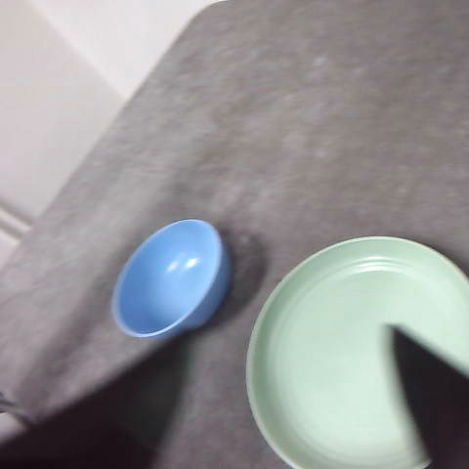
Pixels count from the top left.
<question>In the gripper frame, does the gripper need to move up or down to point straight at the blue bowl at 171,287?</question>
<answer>Down</answer>
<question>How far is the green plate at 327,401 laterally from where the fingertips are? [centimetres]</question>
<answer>Right: 3.1 centimetres</answer>
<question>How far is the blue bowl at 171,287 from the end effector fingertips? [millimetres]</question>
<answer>Around 416 millimetres</answer>
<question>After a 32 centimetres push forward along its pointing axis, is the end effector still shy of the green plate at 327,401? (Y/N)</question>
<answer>N</answer>
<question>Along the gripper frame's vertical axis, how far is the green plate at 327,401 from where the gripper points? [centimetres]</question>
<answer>Down: 18.5 centimetres</answer>
